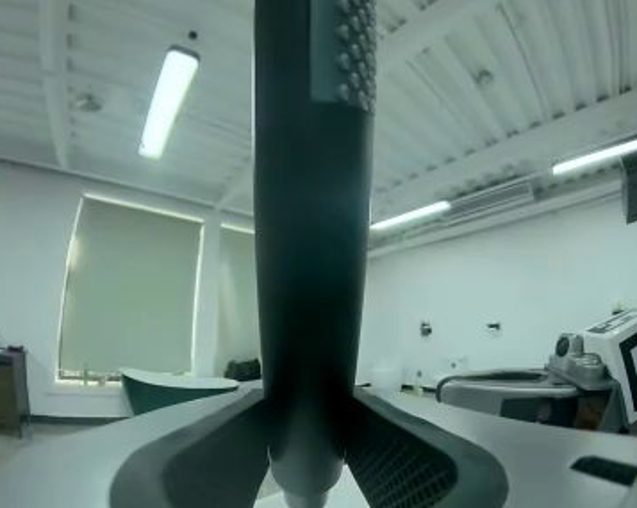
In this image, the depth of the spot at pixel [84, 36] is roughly 43.5 in.
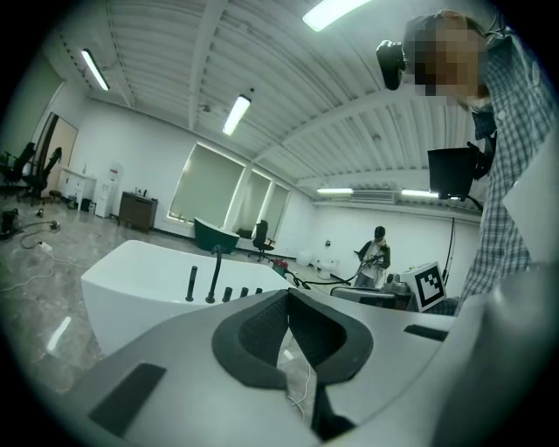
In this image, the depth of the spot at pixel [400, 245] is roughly 112.8 in.
